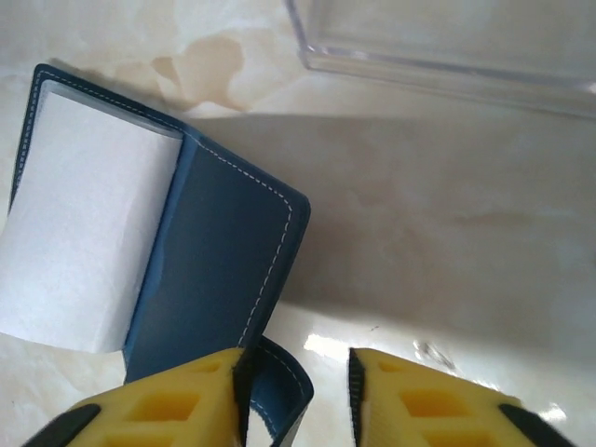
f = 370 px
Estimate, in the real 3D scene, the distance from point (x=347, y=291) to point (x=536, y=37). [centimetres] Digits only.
9.2
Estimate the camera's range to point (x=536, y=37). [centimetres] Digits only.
9.9
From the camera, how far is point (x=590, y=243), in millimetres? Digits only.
101
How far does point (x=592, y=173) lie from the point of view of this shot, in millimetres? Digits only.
99
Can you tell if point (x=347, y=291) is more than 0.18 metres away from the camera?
No
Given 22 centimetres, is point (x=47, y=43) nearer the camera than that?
Yes
